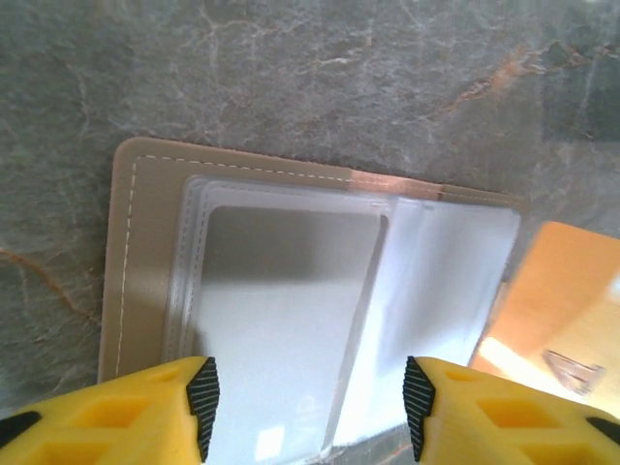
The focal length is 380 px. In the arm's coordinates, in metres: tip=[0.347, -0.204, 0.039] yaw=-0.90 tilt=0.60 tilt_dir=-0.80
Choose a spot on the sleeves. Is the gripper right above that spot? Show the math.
Sleeves: at (310, 408)
Spot straight below the gripper: (276, 339)
Gap right in the image ≈ 0.009 m
Gap up in the image ≈ -0.032 m
Image right, in the arm's axes = (cos(yaw), sin(yaw)) = (cos(-0.90), sin(-0.90)) = (0.622, -0.783)
Image up, in the arm's axes = (-sin(yaw), cos(yaw)) = (0.783, 0.622)
Move = gap right * image right + gap up * image up = 0.009 * (0.622, -0.783) + (-0.032) * (0.783, 0.622) = (-0.019, -0.027) m
Target = tip + move = (0.347, -0.204) + (-0.019, -0.027) = (0.328, -0.231) m
Distance to move = sqrt((-0.019)^2 + (-0.027)^2) = 0.033 m
Lined up (within 0.02 m)? 0.033 >= 0.02, so no
